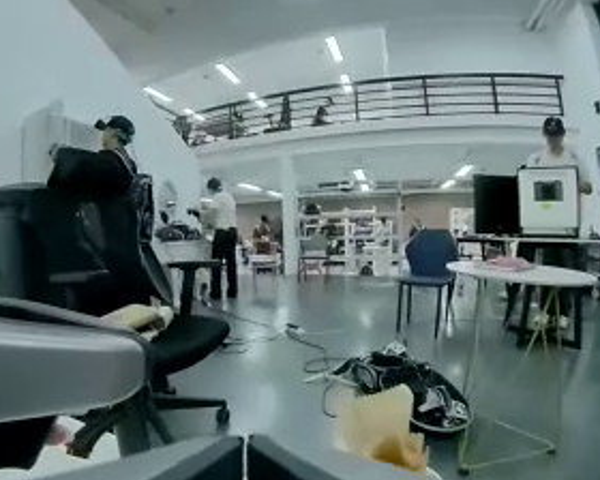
I want to know how far pixel (x=243, y=86) is from pixel (x=431, y=118). Measure in cm. Answer in JSON.
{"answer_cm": 480}
I want to know how far pixel (x=238, y=406) is from pixel (x=498, y=273). Measure in cm. Answer in JSON.
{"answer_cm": 120}
I want to know how far pixel (x=418, y=354) is from pixel (x=502, y=316). Measure in cm. Answer in JSON.
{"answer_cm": 142}
Estimate depth: pixel (x=418, y=354). Measure in cm. Answer in JSON.
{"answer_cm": 199}
Check whether pixel (x=243, y=86) lies at a greater depth than pixel (x=431, y=118). Answer in JSON.
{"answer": true}
How far does the camera sit from pixel (x=502, y=316) in cm? Answer in JSON.
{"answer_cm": 282}
Find the difference in distance from the camera, pixel (x=361, y=187) versus pixel (x=238, y=406). Measure in cm. Answer in JSON.
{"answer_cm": 489}
